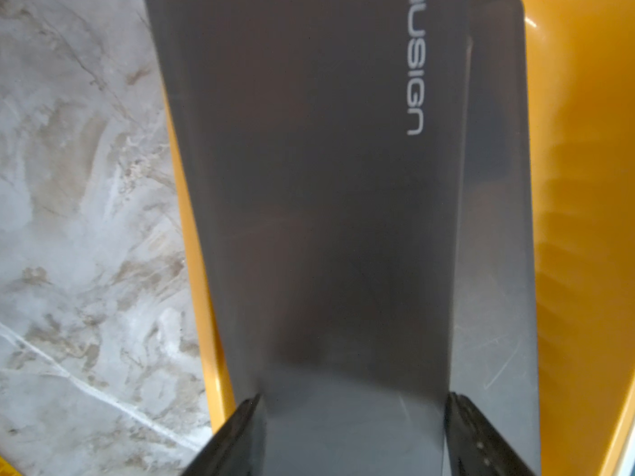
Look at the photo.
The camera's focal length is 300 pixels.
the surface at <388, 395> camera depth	3.5 in
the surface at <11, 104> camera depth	6.1 in
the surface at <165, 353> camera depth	7.4 in
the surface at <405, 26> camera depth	2.6 in
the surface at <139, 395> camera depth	7.8 in
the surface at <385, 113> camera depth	2.8 in
